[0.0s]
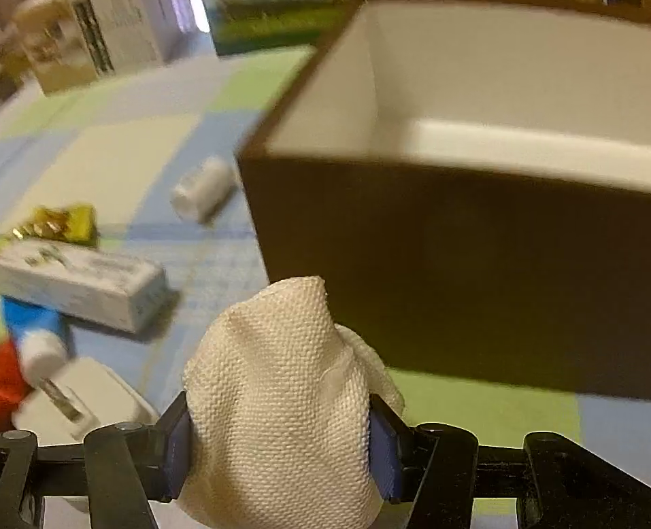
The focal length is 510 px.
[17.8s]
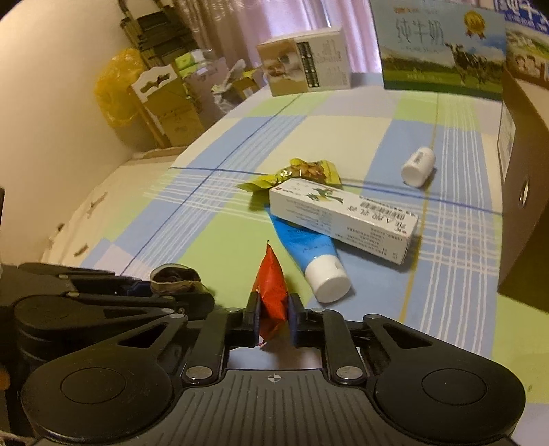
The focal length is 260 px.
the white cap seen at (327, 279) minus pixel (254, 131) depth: -10 in
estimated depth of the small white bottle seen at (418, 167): 9 in
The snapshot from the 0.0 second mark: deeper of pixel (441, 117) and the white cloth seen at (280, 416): pixel (441, 117)
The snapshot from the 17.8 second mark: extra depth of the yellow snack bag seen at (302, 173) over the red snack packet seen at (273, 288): 5 in
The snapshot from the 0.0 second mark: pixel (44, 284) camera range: 11 in
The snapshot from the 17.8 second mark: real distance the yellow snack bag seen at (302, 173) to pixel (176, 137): 45 in
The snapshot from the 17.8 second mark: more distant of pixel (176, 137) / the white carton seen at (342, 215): pixel (176, 137)
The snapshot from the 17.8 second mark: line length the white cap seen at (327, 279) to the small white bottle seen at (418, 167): 6 in
